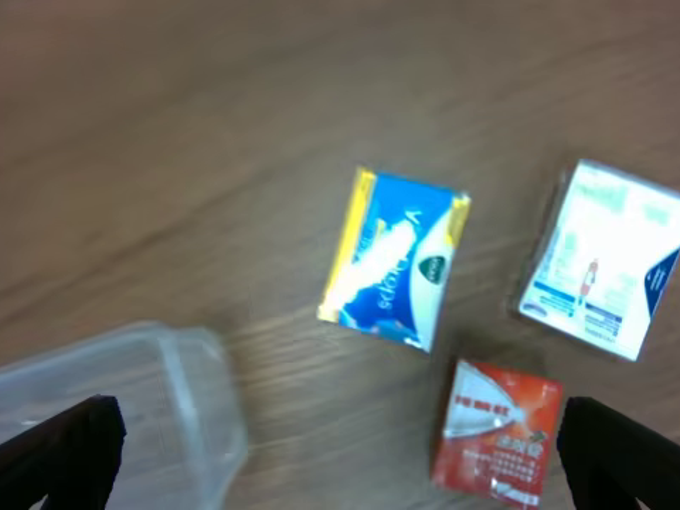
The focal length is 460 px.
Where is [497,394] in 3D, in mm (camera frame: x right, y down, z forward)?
(106, 94, 309)

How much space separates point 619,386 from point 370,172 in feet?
0.781

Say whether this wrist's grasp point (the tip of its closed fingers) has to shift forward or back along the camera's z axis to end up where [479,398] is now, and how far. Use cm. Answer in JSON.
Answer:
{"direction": "forward", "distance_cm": 21.5}

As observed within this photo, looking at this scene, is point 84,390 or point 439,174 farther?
point 84,390

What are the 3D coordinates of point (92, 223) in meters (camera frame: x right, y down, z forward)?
(-0.211, -0.027, 0.388)

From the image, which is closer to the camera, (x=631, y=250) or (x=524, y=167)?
(x=631, y=250)

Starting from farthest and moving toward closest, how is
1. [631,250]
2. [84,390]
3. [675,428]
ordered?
[84,390] → [675,428] → [631,250]

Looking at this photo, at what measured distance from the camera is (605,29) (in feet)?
1.120

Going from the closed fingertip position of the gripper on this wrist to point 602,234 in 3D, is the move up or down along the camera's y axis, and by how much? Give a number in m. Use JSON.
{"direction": "up", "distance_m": 0.048}

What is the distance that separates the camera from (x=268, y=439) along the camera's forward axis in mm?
358

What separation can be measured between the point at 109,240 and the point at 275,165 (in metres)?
0.156

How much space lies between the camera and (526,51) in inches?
13.72

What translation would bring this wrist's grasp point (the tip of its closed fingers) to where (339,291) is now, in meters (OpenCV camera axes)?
(0.001, -0.009, 0.230)

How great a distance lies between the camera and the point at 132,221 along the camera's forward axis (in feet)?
1.259

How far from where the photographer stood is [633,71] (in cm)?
33.7

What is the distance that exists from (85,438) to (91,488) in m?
0.010

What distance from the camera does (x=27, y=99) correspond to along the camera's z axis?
40.4 centimetres

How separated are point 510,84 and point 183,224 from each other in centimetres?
28.1

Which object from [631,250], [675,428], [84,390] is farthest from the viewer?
[84,390]

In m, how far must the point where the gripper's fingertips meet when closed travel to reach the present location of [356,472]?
0.285

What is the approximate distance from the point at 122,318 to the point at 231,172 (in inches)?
5.98

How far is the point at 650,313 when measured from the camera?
295mm

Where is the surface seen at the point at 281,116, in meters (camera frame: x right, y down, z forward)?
(-0.048, -0.112, 0.371)

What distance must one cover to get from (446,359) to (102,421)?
288mm

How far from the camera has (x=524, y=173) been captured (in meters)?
0.344

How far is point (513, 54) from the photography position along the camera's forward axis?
1.147 feet

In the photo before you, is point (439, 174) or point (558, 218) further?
point (439, 174)
